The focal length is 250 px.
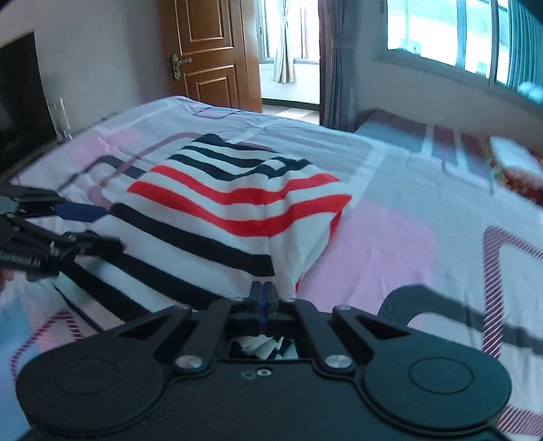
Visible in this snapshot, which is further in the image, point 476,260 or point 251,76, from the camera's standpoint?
point 251,76

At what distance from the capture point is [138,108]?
590 millimetres

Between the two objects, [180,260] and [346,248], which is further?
[346,248]

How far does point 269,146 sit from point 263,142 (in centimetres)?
1.9

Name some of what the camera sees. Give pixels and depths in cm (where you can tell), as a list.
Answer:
- dark cabinet [20,101]
- wooden door [207,51]: 151.9 cm

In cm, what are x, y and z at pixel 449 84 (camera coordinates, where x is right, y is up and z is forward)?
(118.2, 95.2, 110.1)

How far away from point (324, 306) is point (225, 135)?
0.351 m

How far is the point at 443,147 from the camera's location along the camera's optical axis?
1.075m

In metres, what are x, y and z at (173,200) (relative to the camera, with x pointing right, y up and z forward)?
(-0.090, 0.029, 0.229)

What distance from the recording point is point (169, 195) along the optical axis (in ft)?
0.764

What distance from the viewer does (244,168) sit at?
0.297 meters

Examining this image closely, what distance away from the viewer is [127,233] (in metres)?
0.210

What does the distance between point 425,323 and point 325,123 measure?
1.767 metres

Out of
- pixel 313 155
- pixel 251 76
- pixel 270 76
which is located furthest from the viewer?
pixel 270 76

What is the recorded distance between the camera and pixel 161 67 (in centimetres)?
143.2

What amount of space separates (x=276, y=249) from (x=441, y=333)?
0.139 m

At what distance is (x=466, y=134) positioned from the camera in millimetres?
1206

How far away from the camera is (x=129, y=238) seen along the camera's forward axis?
206 mm
